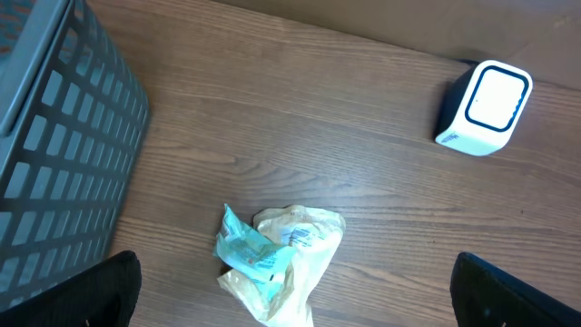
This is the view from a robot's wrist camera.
The distance between the lens and the surface at (127,266) is 0.09 m.
The direct distance between the surface at (432,138) and the surface at (78,95) works out to 0.48 m.
The surface at (535,249) appears at a camera distance of 0.47 m.
The distance between the lens and the surface at (307,68) is 0.49 m.
Taking depth into account, the surface at (127,266) and the surface at (535,249) are 0.60 m apart.
